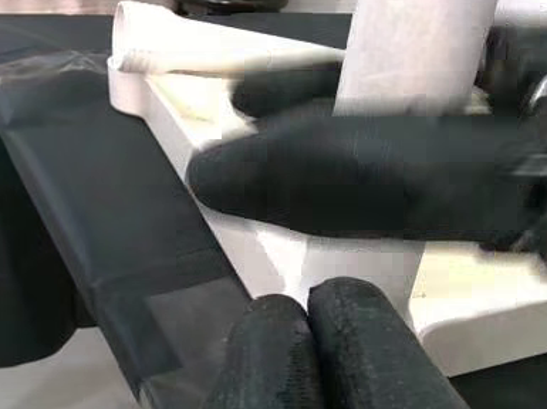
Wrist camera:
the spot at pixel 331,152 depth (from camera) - 11.8 cm
